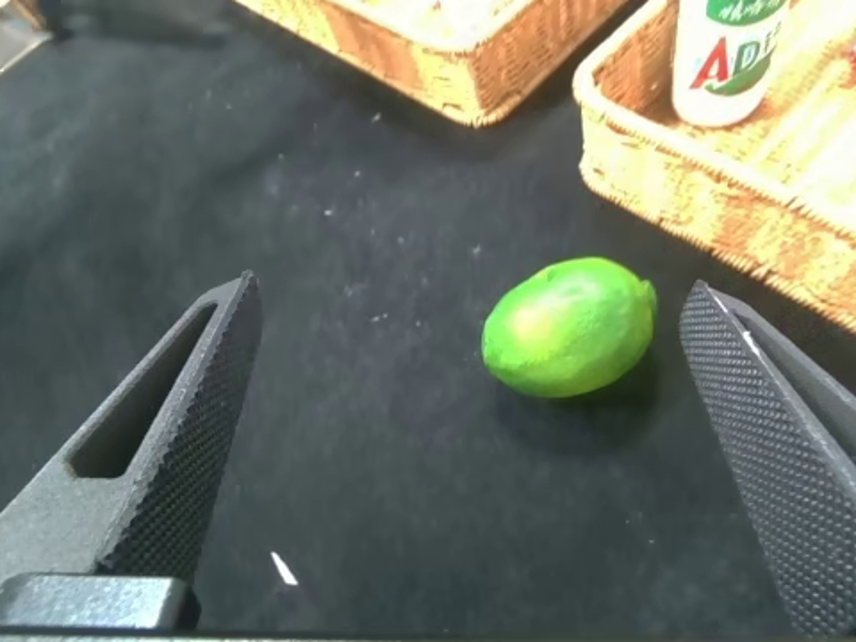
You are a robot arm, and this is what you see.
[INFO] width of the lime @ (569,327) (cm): 6.0
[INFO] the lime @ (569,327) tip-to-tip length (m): 0.085
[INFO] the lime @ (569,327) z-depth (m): 0.256
